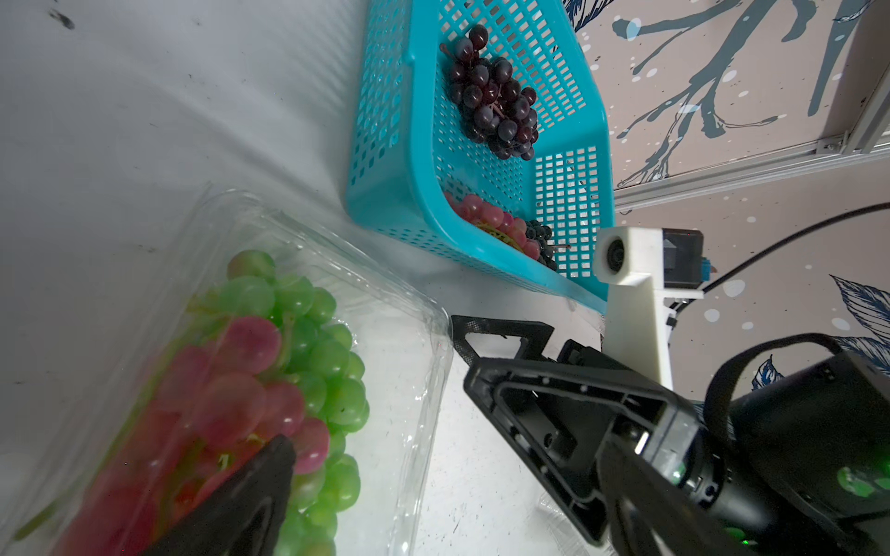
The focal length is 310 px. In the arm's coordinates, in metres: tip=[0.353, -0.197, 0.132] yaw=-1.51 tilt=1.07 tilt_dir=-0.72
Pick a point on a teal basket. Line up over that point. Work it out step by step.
Teal basket: at (415, 159)
Spot straight below the gripper: (269, 402)
Offset right in the image ≈ -0.004 m
Offset up in the image ≈ 0.091 m
Image right, in the arm's axes = (cos(yaw), sin(yaw)) = (cos(-1.51), sin(-1.51)) = (0.061, -0.998)
Image up, in the arm's axes = (-sin(yaw), cos(yaw)) = (0.998, 0.061)
Move = offset right × image right + offset up × image up = -0.004 × (0.061, -0.998) + 0.091 × (0.998, 0.061) = (0.091, 0.010) m
Goal = tip + move = (0.353, -0.197) + (0.091, 0.010) = (0.444, -0.187) m
Distance to move = √(0.091² + 0.010²) = 0.092 m
Lined up to begin with (within 0.02 m)? 0.092 ≥ 0.02, so no
